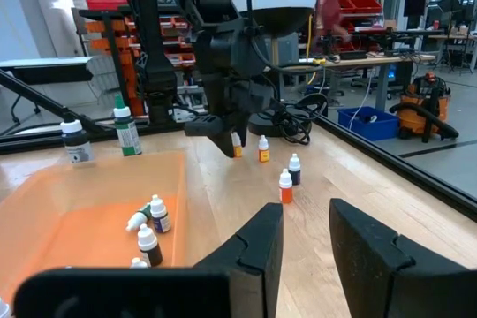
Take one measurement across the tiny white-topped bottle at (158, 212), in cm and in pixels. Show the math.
Actual size ≈ 4.6 cm
Endpoints: (154, 195), (164, 231)
Size in the image = √((164 - 154)² + (231 - 195)²) = 37 px
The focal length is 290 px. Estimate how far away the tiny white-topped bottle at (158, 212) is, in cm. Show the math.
Depth = focal length × actual size / size in the image = 290 × 4.6 / 37 = 36.1 cm
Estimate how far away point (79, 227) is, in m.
0.361
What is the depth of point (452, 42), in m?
4.906
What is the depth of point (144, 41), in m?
0.589
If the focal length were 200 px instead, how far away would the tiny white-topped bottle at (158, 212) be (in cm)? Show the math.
Depth = focal length × actual size / size in the image = 200 × 4.6 / 37 = 24.9 cm
